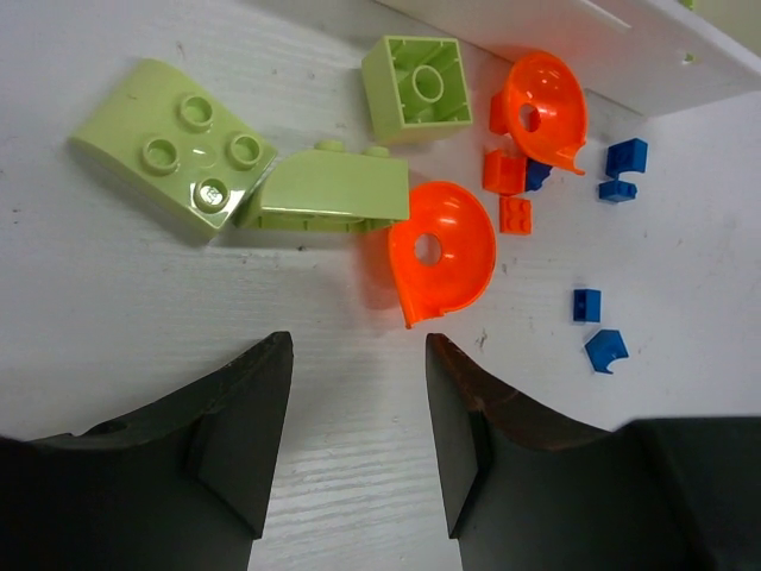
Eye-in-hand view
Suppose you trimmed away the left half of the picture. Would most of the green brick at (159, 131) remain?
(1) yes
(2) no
2
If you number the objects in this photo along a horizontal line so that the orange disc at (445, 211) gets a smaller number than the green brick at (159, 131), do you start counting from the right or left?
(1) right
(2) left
1
